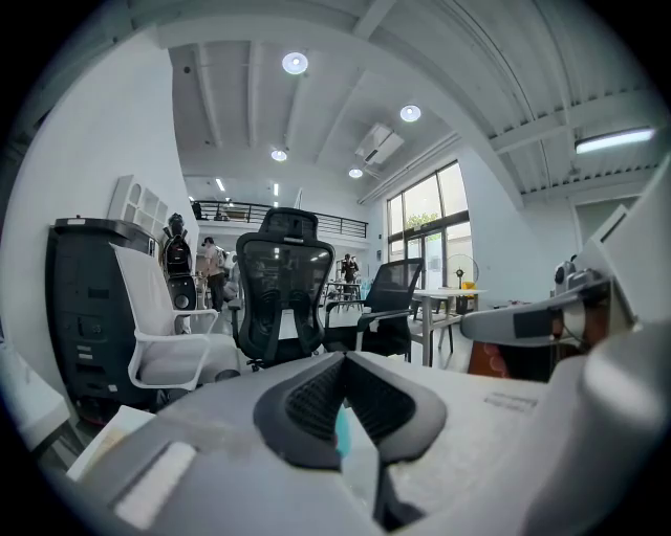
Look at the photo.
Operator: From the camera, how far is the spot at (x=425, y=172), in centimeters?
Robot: 394.4 cm
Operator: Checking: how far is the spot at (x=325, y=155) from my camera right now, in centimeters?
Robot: 505.5 cm
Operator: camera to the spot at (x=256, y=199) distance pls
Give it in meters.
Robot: 5.299 m
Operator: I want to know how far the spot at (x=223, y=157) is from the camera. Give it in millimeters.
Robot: 4116 mm
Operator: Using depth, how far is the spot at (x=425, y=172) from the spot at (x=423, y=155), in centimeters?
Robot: 53.4 cm
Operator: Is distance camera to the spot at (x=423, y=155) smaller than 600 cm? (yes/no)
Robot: yes
